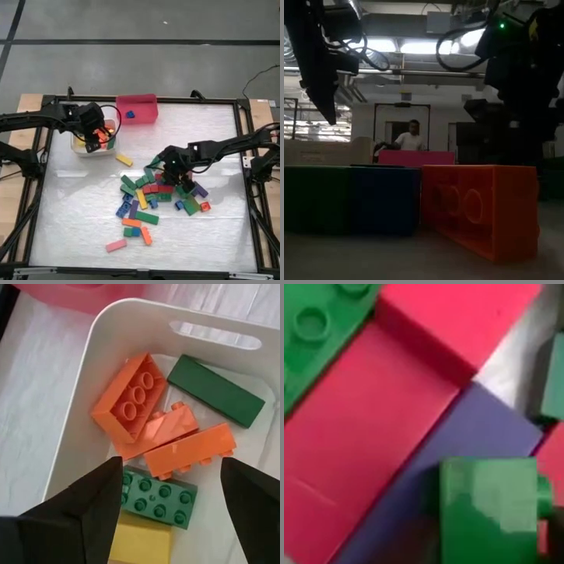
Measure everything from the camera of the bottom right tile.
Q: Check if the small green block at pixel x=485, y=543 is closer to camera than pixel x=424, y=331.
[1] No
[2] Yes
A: 2
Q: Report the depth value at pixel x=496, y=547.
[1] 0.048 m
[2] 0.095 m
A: 2
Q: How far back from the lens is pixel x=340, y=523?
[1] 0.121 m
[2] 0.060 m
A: 1
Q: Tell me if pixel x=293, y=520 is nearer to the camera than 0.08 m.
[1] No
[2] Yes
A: 1
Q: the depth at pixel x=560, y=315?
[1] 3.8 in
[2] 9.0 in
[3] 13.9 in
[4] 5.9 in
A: 4
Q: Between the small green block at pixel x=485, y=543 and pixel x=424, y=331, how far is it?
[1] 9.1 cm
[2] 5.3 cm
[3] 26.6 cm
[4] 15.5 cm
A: 2
